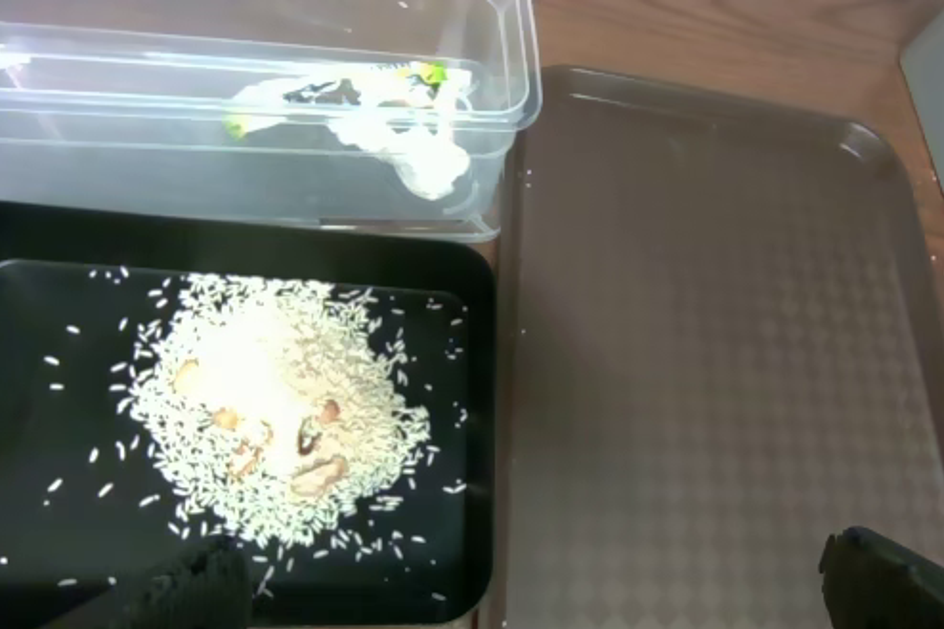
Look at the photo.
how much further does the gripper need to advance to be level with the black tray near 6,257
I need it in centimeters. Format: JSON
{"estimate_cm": 23.2}
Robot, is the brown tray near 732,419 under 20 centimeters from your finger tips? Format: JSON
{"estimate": false}
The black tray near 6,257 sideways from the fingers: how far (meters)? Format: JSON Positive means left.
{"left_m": 0.270}
